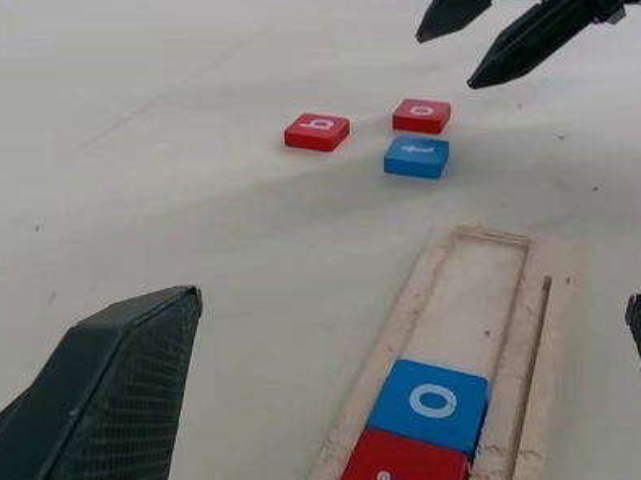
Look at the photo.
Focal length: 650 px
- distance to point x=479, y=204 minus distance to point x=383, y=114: -10.8 centimetres.
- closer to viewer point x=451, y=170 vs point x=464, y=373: Point x=464, y=373.
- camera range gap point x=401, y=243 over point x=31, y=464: 23.6 centimetres.
